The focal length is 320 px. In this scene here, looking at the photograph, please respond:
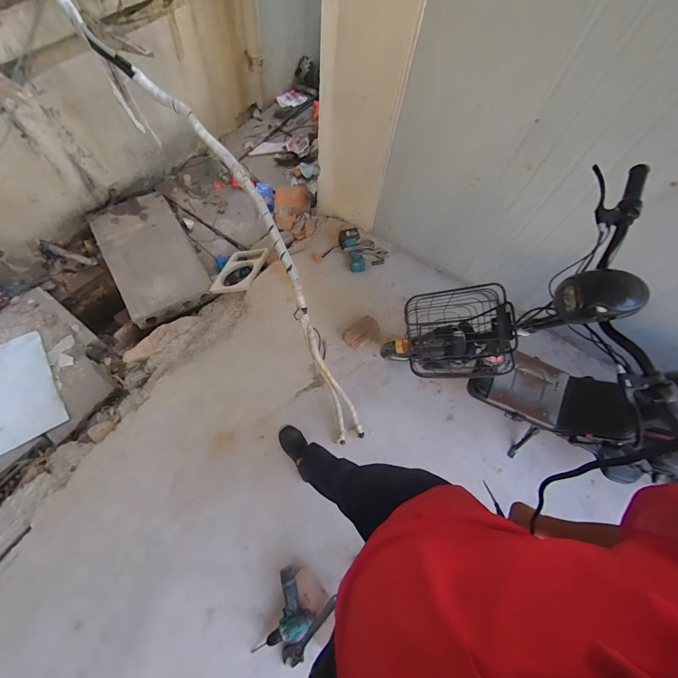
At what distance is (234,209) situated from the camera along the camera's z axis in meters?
2.410

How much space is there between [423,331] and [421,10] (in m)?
1.096

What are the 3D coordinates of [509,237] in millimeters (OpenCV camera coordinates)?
(789, -469, 1492)

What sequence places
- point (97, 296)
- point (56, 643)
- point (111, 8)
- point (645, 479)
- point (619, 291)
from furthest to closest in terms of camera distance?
point (97, 296) → point (111, 8) → point (645, 479) → point (56, 643) → point (619, 291)

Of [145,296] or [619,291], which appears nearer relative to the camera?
[619,291]

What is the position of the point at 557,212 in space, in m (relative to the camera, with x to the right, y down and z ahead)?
(0.781, -0.454, 1.157)

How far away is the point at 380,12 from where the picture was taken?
1.188 m

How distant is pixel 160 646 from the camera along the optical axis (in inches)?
47.15

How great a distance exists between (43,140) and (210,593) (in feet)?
7.925

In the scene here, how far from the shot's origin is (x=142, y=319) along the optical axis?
1.913 m

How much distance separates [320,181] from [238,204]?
2.545ft

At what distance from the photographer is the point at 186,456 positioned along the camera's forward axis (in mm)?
1472

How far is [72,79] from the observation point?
67.42 inches

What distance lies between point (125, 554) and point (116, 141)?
2315 mm

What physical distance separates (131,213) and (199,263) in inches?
26.16

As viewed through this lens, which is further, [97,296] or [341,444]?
[97,296]

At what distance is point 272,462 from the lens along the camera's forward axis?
4.799ft

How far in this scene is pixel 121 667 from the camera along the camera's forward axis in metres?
1.162

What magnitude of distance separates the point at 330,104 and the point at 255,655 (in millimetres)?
2343

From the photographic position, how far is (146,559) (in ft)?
4.297

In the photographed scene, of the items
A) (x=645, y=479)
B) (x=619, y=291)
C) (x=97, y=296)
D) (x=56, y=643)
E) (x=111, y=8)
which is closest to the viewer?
(x=619, y=291)

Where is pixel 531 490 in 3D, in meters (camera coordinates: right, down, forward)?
(0.856, 0.674, 1.435)
